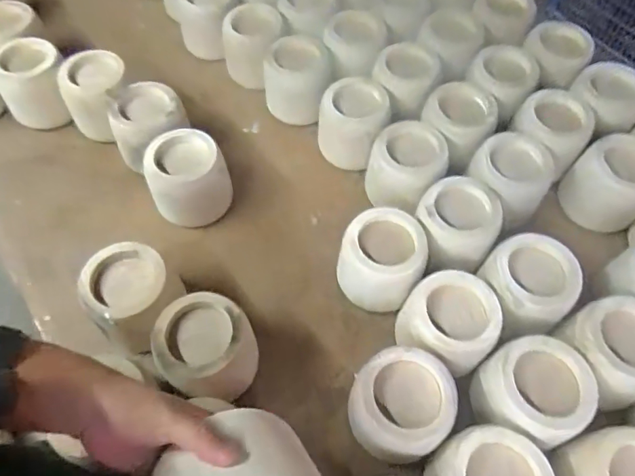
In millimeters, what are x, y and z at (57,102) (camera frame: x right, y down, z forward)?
(-477, -249, 873)

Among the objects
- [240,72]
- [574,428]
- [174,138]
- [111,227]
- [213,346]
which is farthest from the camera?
[240,72]

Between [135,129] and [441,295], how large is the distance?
567 millimetres

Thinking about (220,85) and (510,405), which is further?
(220,85)

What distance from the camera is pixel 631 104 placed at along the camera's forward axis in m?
0.81

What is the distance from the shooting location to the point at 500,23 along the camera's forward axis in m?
0.96

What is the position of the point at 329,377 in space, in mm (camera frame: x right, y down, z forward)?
(18, 212, 723)

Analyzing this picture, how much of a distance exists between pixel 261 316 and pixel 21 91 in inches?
23.48

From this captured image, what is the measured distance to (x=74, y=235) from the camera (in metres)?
0.85

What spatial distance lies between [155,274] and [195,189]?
0.17m

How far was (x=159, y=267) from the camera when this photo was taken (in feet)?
2.26

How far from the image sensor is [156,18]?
1.11 meters

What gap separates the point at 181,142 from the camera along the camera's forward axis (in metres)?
0.80

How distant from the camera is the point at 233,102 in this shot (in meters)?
0.98

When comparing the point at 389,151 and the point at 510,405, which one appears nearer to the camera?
the point at 510,405

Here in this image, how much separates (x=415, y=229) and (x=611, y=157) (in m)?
0.35

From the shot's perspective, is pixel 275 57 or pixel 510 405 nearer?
pixel 510 405

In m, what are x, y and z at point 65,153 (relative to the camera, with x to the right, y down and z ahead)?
(-0.489, -0.164, 0.923)

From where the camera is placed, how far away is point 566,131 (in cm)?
80.3

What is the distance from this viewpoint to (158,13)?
1.11m

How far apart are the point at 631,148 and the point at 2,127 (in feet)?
3.67

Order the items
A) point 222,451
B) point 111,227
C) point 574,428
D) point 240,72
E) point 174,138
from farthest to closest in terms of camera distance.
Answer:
point 240,72 → point 111,227 → point 174,138 → point 574,428 → point 222,451

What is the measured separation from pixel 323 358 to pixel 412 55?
57.5 centimetres
